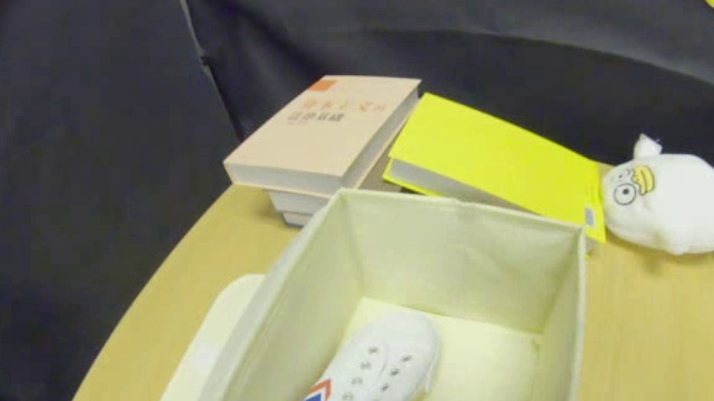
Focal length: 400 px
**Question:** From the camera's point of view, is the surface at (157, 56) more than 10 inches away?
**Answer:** Yep

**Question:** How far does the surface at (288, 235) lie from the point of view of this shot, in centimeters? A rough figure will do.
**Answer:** About 52 centimeters from the camera.

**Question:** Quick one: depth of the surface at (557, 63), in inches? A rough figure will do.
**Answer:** That's 22 inches.

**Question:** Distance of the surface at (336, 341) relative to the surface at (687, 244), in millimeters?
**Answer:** Just about 425 millimeters.

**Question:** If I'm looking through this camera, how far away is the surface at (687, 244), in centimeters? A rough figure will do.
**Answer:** Close to 35 centimeters.

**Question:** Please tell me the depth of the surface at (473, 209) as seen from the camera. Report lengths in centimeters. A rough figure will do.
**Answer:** That's 28 centimeters.

